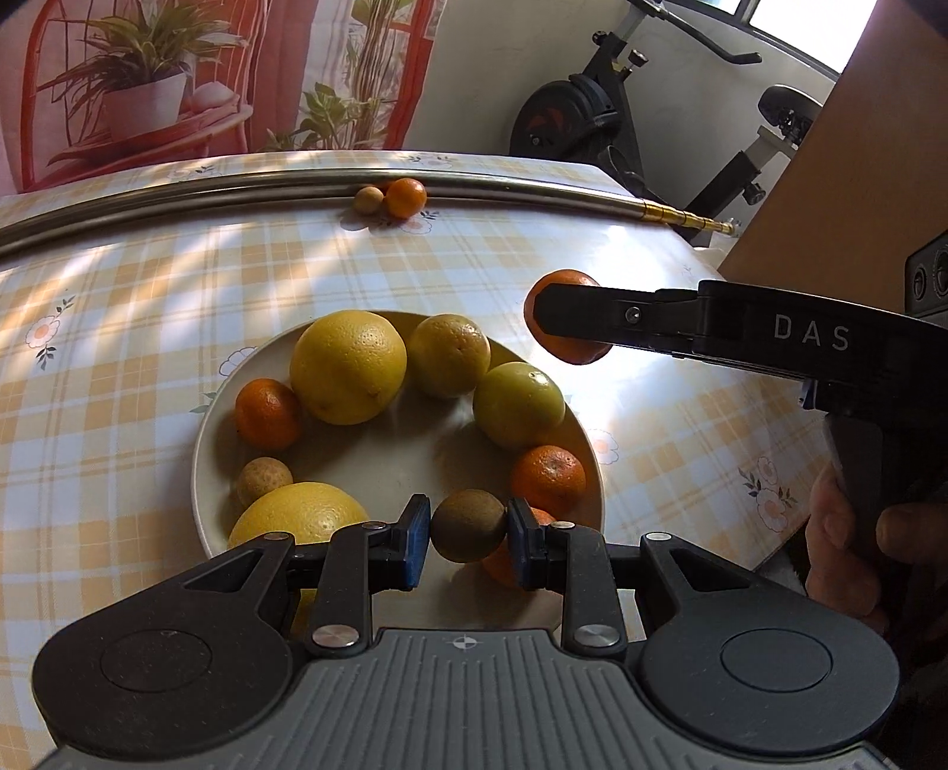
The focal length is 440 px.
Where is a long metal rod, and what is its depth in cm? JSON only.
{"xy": [178, 199], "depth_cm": 28.0}
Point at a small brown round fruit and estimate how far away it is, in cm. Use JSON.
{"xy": [468, 528], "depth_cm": 12.8}
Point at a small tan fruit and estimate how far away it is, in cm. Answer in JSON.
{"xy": [369, 200], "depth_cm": 33.8}
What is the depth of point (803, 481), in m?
0.294
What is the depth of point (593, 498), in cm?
20.2
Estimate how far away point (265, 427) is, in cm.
17.5
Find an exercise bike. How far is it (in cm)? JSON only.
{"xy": [593, 113], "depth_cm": 100.0}
